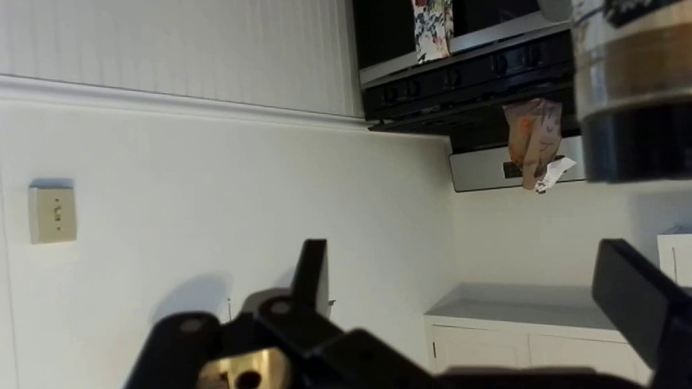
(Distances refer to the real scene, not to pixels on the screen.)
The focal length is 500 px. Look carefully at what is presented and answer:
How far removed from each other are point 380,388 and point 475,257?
214.9 cm

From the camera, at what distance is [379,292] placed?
1.840 metres

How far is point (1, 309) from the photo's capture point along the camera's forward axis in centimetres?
105.1

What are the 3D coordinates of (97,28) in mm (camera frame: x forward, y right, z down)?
(1232, -598, -400)

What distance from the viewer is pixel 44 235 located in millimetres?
1118

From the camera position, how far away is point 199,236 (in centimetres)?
136.9

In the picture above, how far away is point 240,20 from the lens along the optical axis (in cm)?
151.6

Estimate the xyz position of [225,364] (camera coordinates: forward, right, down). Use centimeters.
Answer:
(11.1, -2.6, 3.7)

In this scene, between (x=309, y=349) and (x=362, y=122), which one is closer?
(x=309, y=349)

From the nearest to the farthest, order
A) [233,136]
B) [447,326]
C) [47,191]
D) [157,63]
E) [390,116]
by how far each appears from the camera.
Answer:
[47,191] < [157,63] < [233,136] < [390,116] < [447,326]

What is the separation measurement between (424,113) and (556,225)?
705mm

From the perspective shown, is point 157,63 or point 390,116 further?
point 390,116

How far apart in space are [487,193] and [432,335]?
62.9 cm

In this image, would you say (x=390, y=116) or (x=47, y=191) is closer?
(x=47, y=191)

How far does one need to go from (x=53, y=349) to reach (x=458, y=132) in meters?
1.534

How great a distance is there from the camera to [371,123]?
71.84 inches

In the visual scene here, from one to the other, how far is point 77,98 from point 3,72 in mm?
145

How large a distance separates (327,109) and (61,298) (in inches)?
38.28

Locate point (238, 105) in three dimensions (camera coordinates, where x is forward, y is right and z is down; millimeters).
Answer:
(1484, -315, -262)

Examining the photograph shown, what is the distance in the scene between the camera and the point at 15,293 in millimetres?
1076

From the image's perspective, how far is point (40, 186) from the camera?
112.6cm

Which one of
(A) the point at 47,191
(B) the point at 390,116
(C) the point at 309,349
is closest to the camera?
(C) the point at 309,349

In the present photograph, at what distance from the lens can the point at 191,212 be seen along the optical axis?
1360 millimetres
